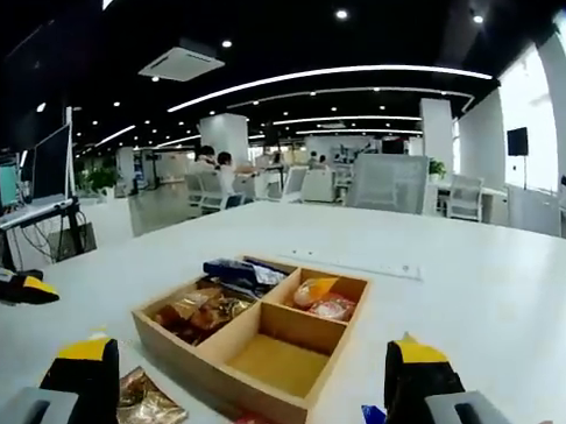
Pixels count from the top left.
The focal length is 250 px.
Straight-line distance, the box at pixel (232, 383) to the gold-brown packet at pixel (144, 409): 0.080 meters.
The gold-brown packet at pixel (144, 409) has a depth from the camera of 0.122 meters.
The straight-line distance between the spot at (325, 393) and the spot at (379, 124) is 6.059 meters.
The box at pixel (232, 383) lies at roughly 0.143 meters from the camera.
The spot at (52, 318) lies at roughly 0.216 meters from the camera.
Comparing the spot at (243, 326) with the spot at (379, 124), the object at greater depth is the spot at (379, 124).
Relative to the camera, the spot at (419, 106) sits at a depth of 4.863 meters.
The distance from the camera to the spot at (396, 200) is 1.162 meters.
